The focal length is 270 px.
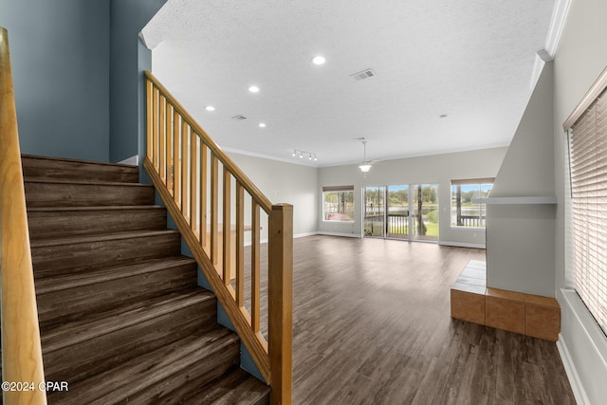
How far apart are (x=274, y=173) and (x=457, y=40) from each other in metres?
6.96

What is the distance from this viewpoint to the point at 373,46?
275cm

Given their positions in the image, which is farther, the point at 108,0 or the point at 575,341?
the point at 108,0

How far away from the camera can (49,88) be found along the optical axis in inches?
111

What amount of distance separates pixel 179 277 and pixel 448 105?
4.56 meters

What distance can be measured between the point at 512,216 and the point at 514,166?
1.79 feet

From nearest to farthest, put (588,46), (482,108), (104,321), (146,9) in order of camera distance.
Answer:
(104,321) < (588,46) < (146,9) < (482,108)

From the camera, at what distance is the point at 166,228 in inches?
88.0

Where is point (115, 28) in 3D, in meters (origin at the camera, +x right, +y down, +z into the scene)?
(-2.13, -1.97, 3.06)

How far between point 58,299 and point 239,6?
243 cm

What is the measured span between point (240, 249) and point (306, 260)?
4481 mm

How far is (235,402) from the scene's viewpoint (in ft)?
4.46

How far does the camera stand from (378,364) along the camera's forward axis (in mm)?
2184

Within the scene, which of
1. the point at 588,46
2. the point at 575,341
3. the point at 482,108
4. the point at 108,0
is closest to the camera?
the point at 588,46

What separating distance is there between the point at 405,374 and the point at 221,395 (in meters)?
1.41

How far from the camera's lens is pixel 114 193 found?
7.18 feet

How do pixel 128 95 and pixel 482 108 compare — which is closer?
pixel 128 95

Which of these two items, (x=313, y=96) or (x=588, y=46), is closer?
(x=588, y=46)

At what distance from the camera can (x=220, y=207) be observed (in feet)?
24.1

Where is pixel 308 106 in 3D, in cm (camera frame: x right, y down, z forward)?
(9, -159, 447)

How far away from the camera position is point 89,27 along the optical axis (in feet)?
9.96

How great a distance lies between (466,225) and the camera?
7.85 m

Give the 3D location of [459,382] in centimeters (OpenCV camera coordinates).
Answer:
(114, 132, 198)
